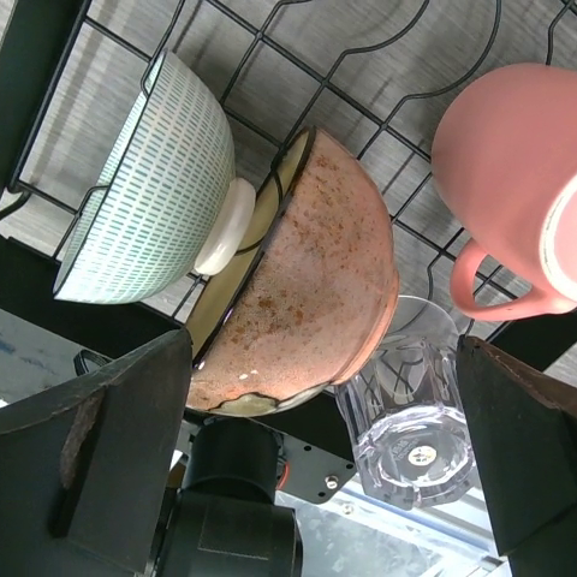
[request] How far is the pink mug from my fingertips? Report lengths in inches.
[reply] 3.7 inches
